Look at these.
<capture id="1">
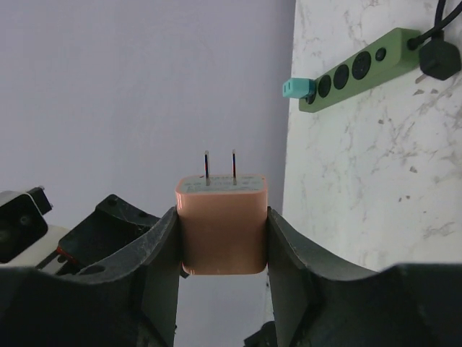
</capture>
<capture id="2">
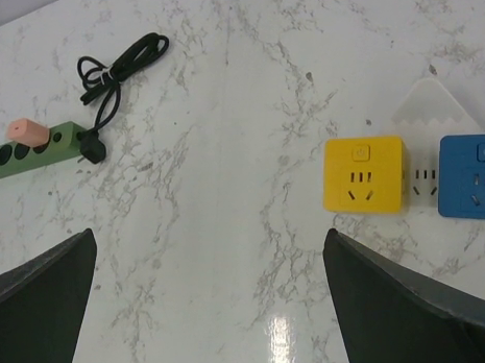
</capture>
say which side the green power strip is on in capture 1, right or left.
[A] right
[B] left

A

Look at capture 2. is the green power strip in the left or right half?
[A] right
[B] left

B

